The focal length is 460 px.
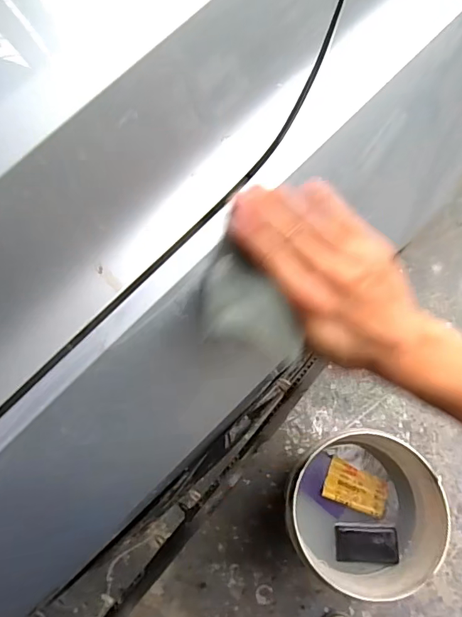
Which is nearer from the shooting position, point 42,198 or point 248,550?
point 42,198

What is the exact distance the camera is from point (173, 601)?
47.63 inches

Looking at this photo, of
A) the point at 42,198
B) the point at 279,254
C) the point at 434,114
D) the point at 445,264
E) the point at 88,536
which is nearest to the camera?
the point at 42,198

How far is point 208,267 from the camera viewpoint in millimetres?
345

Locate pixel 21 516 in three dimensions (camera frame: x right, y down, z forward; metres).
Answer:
(-0.167, 0.165, 0.368)

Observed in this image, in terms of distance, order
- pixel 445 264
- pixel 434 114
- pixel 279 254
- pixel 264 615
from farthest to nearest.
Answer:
1. pixel 445 264
2. pixel 264 615
3. pixel 434 114
4. pixel 279 254

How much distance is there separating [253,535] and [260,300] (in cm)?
112.3

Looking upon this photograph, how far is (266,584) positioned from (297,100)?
1223mm

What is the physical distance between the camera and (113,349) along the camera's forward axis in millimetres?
333

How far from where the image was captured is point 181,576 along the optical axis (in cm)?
121.9

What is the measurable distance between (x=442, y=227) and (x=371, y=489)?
2.788 ft

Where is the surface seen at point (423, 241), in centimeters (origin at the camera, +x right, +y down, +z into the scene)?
(59.8, -20.8, 144.0)

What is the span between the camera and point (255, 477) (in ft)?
4.251

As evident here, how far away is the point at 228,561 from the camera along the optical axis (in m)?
1.232

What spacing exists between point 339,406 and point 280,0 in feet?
3.845

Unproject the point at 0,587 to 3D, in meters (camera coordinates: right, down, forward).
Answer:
(-0.195, 0.237, 0.393)

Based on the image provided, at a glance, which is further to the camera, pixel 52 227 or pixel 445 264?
pixel 445 264

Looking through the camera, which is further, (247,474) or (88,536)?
(247,474)

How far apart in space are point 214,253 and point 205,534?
111.7 centimetres

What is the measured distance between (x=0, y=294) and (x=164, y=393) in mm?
148

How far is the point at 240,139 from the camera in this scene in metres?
0.350

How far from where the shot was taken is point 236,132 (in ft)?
1.135

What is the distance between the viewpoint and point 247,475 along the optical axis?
1.300 meters
